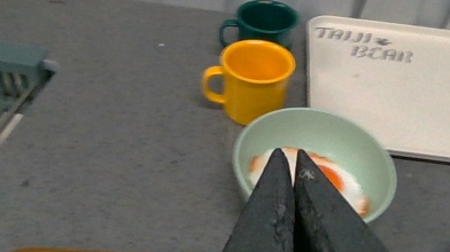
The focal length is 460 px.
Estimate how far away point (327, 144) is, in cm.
43.2
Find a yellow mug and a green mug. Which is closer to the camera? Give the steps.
Yellow mug: pixel (257, 68), depth ≈ 50.1 cm
Green mug: pixel (262, 20), depth ≈ 58.2 cm
Comparison: 50.1 < 58.2
Closer to the camera: yellow mug
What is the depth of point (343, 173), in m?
0.417
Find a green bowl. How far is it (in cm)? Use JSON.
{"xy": [322, 132], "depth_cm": 43.3}
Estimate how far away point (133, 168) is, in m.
0.431
